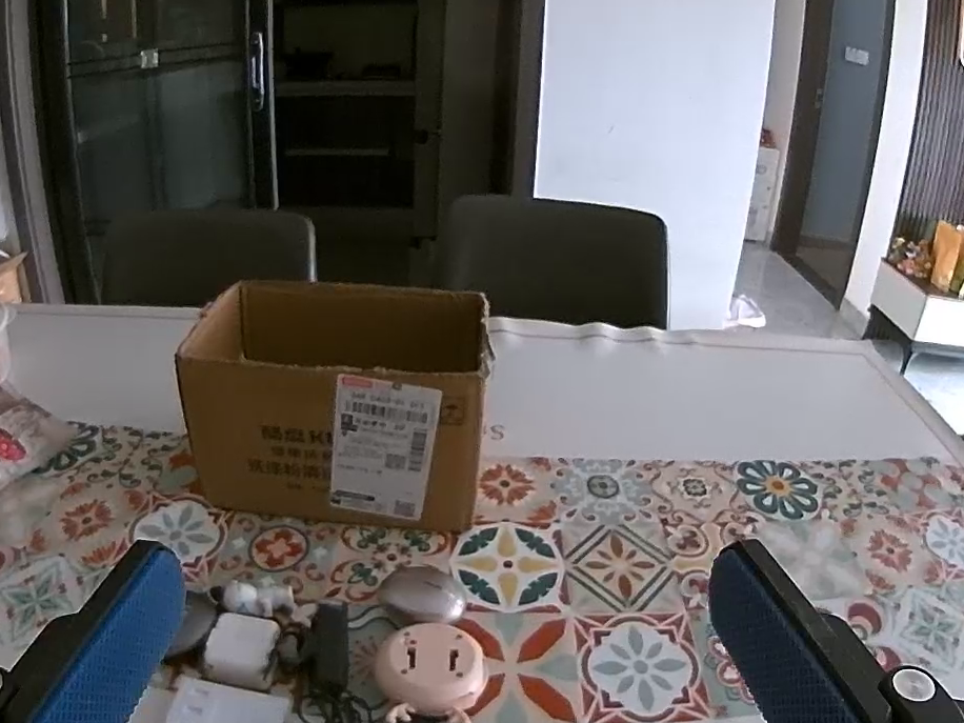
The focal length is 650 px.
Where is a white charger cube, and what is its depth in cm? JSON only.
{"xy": [239, 641], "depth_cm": 38.2}
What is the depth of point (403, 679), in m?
0.357
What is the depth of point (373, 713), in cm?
36.8
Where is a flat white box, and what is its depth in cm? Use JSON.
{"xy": [224, 721], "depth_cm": 33.8}
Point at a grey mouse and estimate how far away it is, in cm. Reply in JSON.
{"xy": [421, 593], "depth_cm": 43.0}
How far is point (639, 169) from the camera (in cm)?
157.5
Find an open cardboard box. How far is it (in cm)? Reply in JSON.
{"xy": [336, 410], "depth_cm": 46.7}
